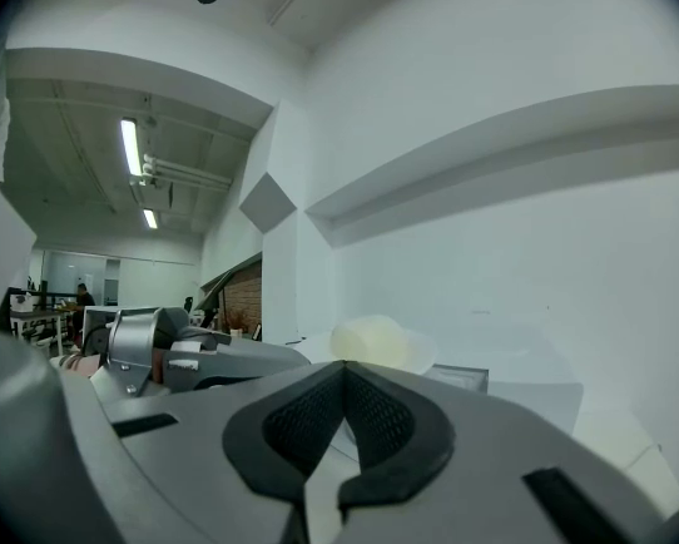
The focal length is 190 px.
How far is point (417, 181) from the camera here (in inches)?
23.09

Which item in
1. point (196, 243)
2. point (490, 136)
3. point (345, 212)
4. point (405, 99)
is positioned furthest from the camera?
point (196, 243)

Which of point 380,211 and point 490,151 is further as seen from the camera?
point 380,211

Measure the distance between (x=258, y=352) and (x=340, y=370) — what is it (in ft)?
0.250

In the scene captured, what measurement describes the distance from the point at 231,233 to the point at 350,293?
6.354 ft

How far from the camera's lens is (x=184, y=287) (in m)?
4.559

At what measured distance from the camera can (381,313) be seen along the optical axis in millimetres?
667

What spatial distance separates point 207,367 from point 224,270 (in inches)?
95.98

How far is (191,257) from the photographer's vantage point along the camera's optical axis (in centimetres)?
472.7

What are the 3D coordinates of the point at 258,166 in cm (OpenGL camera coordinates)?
(-39.9, 51.4, -82.1)

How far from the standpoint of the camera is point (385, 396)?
0.073 meters

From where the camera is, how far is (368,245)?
73.4cm

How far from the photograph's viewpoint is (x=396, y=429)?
0.206ft

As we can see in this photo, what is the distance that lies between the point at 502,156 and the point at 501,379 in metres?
0.621

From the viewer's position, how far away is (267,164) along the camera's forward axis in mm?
722

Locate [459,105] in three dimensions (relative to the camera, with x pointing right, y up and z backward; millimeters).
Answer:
(298, 424, -332)

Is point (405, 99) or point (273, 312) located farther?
point (273, 312)

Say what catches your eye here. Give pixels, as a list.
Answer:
- white wall (553, 243)
